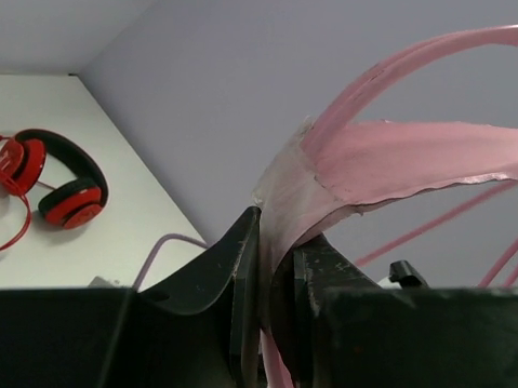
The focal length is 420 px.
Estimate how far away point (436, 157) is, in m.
0.122
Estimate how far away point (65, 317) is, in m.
0.033
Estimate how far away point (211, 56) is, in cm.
91.9
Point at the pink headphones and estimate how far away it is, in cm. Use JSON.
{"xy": [339, 169], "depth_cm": 12.0}
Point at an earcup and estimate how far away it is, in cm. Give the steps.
Location: (71, 205)
Edges: (62, 186), (81, 224)
Span in pixels = √((81 − 62)² + (224 − 186)²) = 42 px
Real span ≈ 6.5 cm
Distance from the camera = focal length × real span / span in pixels = 420 × 6.5 / 42 = 65.0 cm
